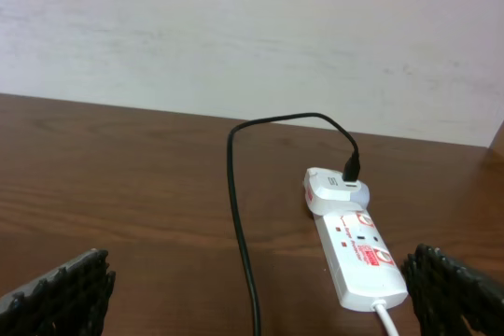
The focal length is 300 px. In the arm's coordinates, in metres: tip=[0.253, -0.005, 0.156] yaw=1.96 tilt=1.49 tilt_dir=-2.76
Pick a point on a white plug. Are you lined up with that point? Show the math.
White plug: at (369, 280)
Going straight down, the gripper lands: below the picture
Error right in the picture: about 0.120 m
Error up in the picture: about 0.122 m
Picture right, in the arm's axes = (cos(yaw), sin(yaw)) = (cos(1.96), sin(1.96)) = (-0.379, 0.925)
Picture up, in the arm's axes = (-sin(yaw), cos(yaw)) = (-0.925, -0.379)
Move = error right * picture right + error up * picture up = 0.120 * (-0.379, 0.925) + 0.122 * (-0.925, -0.379) = (-0.158, 0.065) m
Goal = tip + move = (0.253, -0.005) + (-0.158, 0.065) = (0.095, 0.060) m
Length of the move = sqrt((-0.158)^2 + 0.065^2) = 0.171 m
Lined up (within 0.02 m)? 0.171 >= 0.02, so no
